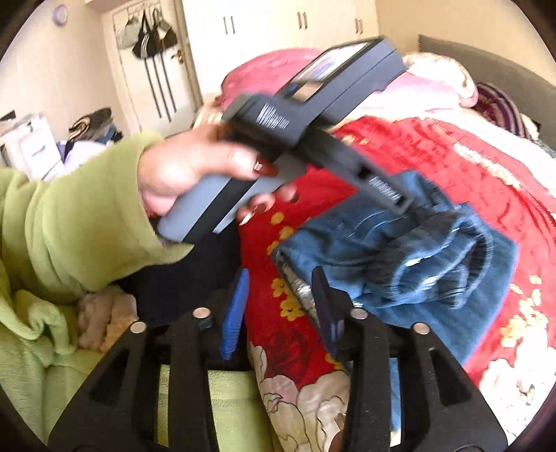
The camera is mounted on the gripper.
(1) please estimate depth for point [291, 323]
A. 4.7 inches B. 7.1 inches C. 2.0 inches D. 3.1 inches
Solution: B
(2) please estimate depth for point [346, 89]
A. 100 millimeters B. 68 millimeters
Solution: A
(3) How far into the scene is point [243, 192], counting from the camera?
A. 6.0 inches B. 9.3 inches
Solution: A
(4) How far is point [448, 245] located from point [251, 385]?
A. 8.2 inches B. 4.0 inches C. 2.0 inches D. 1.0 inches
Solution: A
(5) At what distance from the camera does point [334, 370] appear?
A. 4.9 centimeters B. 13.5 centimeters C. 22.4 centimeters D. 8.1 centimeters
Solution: B
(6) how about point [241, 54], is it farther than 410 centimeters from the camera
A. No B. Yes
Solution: A
